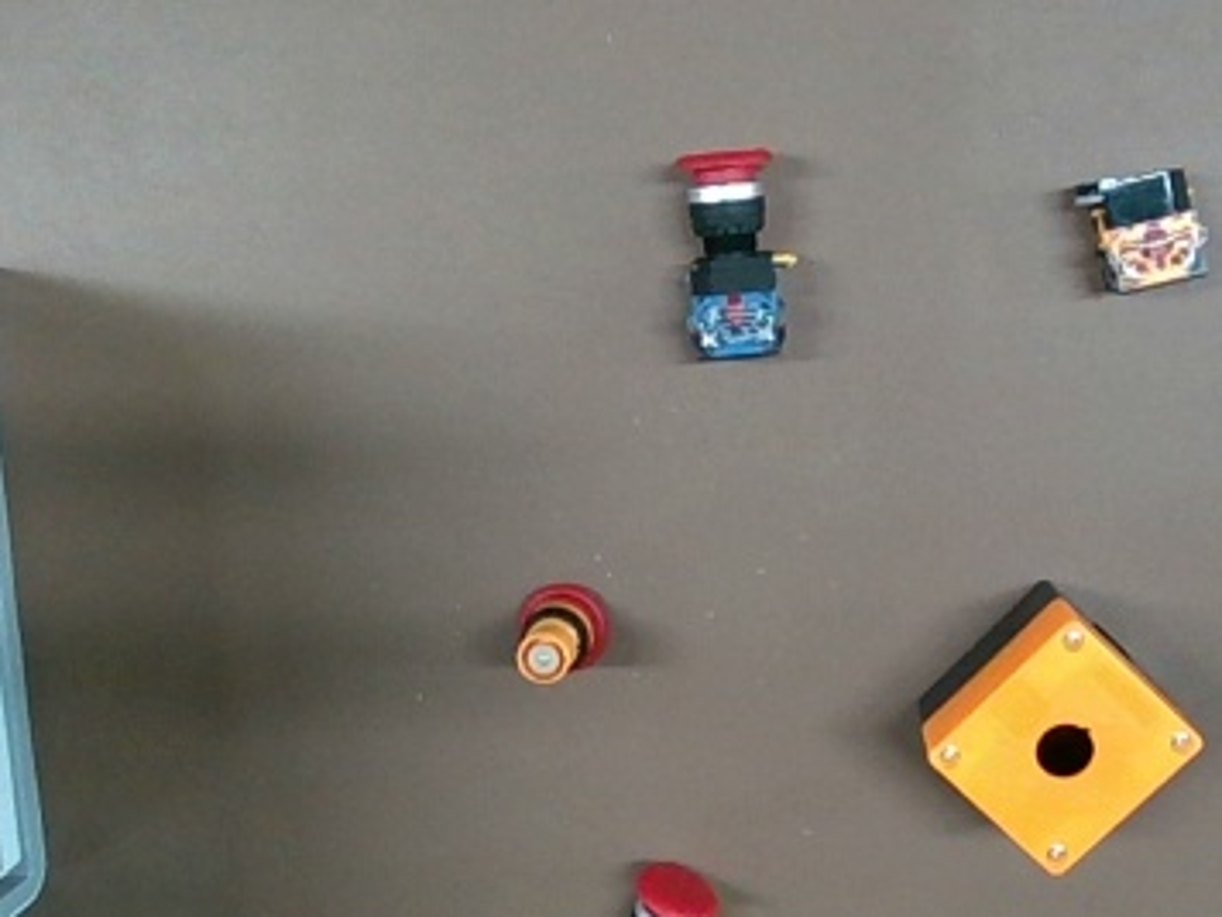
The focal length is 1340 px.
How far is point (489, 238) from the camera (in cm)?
53.2
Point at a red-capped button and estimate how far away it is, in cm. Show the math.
Location: (681, 898)
Opposite edges: (639, 878), (716, 916)
Size in pixels = sqrt((716 - 639)^2 + (916 - 878)^2) = 86 px
Physical size ≈ 3.7 cm
Depth = focal length * physical size / size in pixels = 1340 * 3.7 / 86 = 57.7 cm
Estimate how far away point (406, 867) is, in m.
0.597
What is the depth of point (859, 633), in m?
0.558
